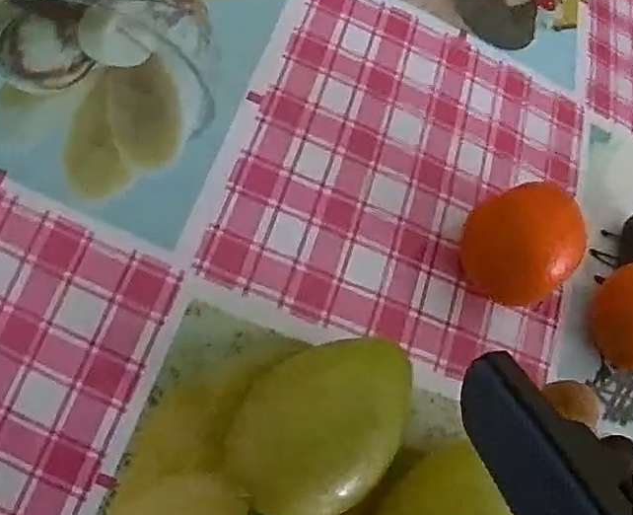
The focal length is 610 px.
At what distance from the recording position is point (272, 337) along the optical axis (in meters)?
0.170

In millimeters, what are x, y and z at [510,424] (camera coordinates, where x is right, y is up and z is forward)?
(34, -29, 98)

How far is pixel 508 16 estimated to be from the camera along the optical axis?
0.767 feet

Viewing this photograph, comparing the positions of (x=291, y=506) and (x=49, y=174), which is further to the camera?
(x=49, y=174)

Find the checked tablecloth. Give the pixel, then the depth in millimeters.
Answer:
[41, 271], 155 millimeters

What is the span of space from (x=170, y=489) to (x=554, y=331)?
0.442ft

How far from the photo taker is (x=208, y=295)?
0.168m

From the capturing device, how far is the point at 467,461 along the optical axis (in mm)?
147

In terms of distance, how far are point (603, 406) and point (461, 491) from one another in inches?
3.52

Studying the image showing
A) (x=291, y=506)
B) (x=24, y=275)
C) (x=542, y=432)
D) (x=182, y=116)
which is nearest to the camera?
(x=542, y=432)

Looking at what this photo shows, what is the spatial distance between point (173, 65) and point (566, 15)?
182 millimetres

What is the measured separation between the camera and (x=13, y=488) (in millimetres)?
137

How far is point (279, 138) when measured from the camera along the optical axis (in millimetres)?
188

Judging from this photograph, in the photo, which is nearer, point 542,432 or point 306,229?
point 542,432

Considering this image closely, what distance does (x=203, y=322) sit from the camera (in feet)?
0.542

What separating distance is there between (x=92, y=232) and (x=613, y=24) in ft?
0.831

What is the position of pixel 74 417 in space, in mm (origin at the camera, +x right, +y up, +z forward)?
(-62, -44, 148)

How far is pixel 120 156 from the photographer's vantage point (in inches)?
6.72
